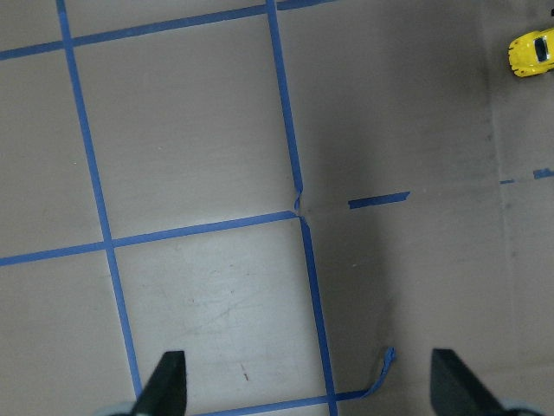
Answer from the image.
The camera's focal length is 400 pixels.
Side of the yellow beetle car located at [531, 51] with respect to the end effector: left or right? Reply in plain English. For alignment with the yellow beetle car located at [531, 51], the direction of travel is right.
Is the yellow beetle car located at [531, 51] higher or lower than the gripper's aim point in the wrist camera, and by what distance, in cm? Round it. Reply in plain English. To bring the jaws onto the yellow beetle car located at [531, 51] vertically in the wrist view, the gripper should travel 20cm up.
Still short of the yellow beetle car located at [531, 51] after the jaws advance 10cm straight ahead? yes
